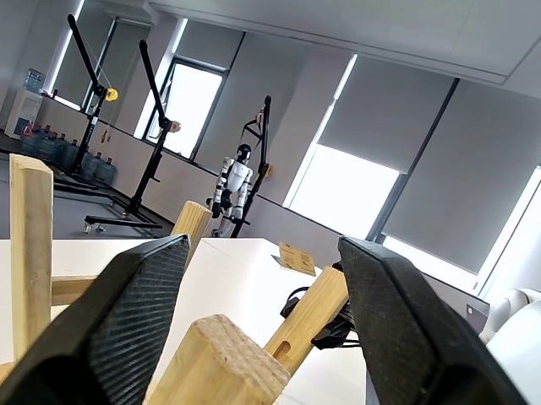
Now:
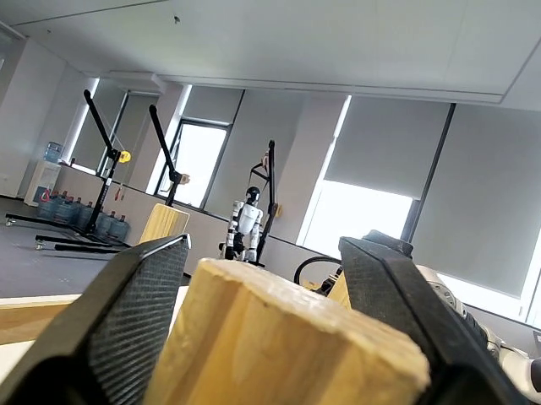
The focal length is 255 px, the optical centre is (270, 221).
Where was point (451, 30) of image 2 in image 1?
[467, 0]
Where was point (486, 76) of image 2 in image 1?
[493, 54]
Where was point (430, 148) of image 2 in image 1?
[426, 123]
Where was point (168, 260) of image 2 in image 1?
on the gripper
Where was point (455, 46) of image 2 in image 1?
[468, 18]
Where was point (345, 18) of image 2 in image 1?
out of view
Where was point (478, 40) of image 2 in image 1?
[492, 15]
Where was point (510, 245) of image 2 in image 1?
[479, 227]
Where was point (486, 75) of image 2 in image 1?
[494, 53]
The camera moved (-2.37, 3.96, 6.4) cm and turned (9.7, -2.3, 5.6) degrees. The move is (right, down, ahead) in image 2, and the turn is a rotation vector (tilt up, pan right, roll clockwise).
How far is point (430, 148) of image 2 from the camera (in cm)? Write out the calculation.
In image 1: (426, 123)
Lens distortion: small
Without the rotation = (426, 123) rotated by (-9.7, 2.3, -5.6) degrees = (423, 154)
Parallax in x = 423 - 430 = -7 px, too small to triangulate
Estimated depth ≈ 243.4 cm
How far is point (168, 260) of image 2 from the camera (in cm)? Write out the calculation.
In image 1: it moves with the camera, so can't triangulate
Estimated depth ≈ 8.3 cm
